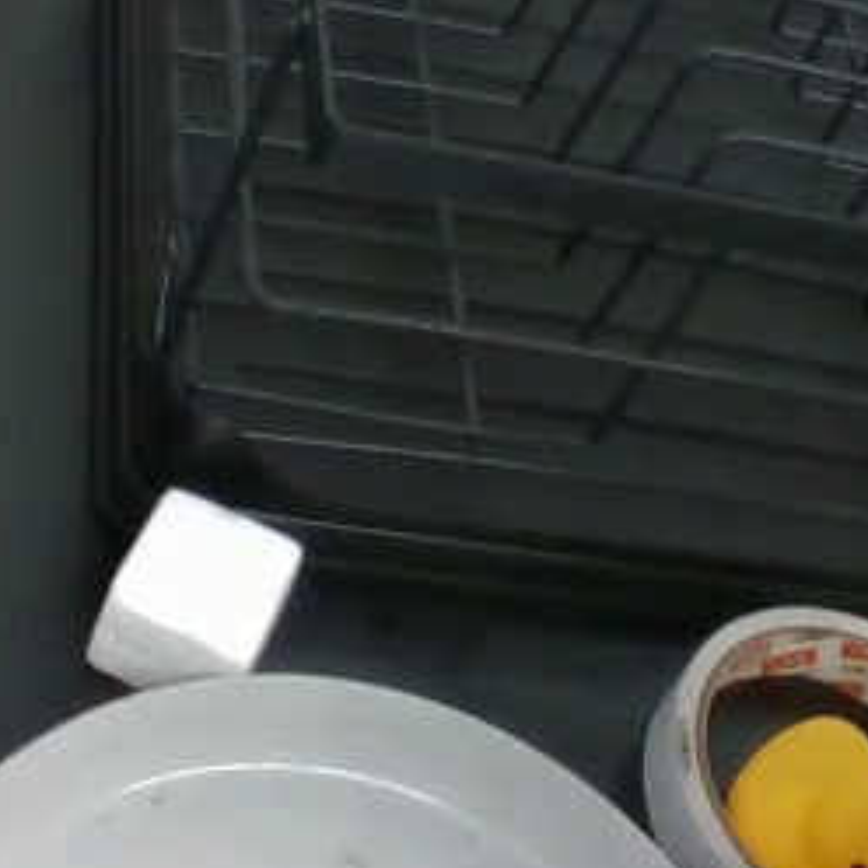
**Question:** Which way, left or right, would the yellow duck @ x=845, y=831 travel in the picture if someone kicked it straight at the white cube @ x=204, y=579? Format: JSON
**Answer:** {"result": "left"}

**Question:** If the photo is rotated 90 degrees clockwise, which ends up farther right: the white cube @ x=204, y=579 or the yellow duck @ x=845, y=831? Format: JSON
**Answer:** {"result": "the white cube"}

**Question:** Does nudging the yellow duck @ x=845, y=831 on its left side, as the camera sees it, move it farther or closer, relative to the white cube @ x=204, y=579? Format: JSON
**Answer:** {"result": "farther"}

